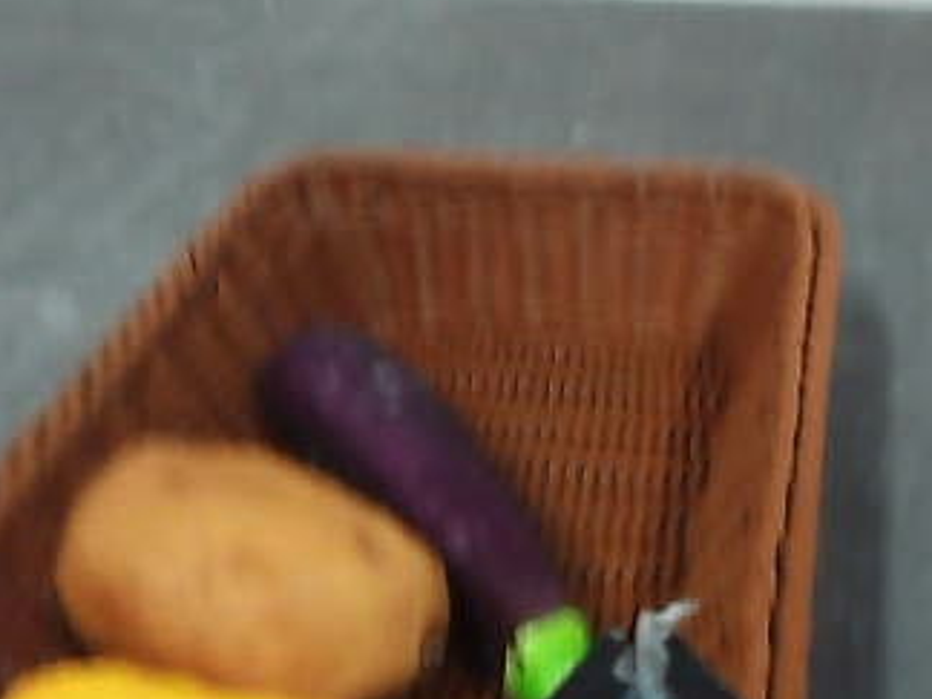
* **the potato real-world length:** 8.7 centimetres
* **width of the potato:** 5.4 centimetres
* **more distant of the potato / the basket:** The basket
